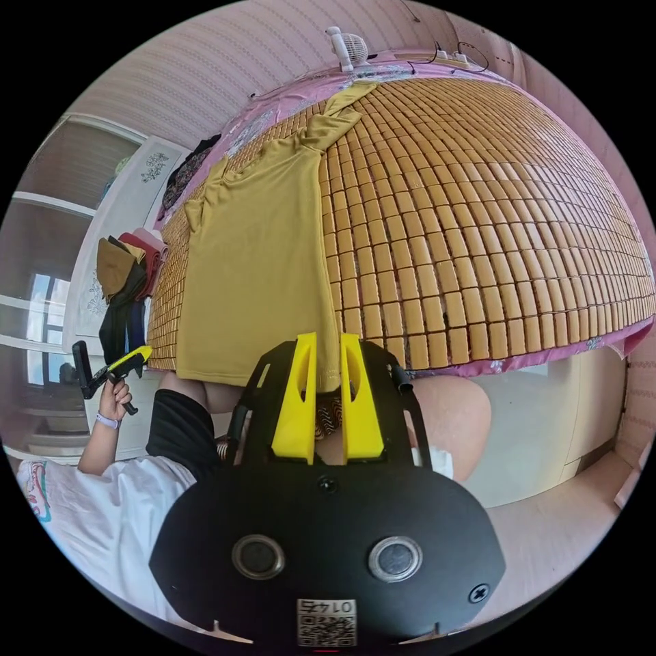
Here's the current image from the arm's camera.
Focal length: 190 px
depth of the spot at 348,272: 23 cm
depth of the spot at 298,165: 29 cm
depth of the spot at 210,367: 34 cm
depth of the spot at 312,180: 27 cm
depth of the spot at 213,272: 36 cm
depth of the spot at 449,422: 15 cm
